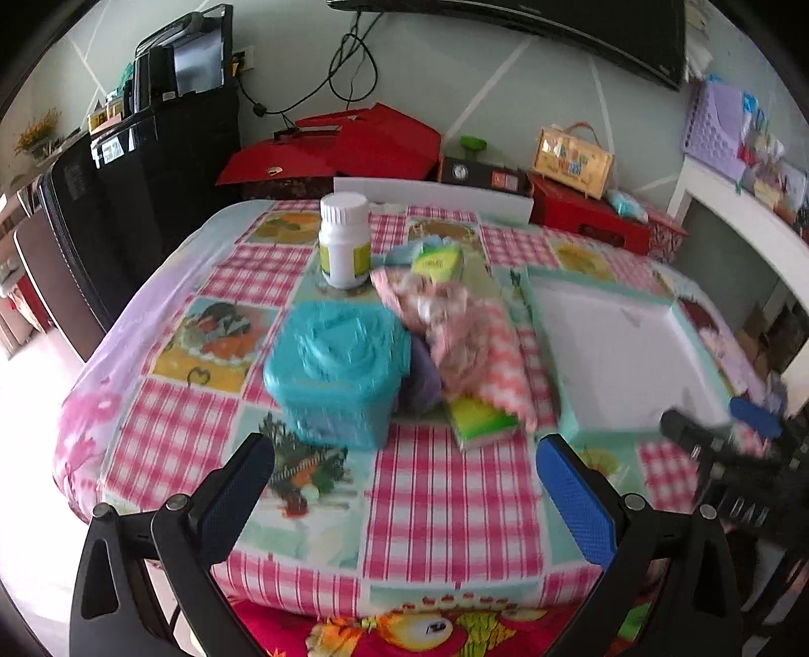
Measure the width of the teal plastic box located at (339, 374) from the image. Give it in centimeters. Around 8.1 cm across.
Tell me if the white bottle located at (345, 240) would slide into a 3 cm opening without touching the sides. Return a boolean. False
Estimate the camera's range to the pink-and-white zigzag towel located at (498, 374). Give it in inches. Somewhere near 8.6 in.
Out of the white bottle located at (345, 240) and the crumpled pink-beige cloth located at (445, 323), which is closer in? Should be the crumpled pink-beige cloth.
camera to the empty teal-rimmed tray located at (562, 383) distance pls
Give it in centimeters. That's 23.5 cm.
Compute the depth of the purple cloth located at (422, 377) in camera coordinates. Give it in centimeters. 20.4 cm or so.
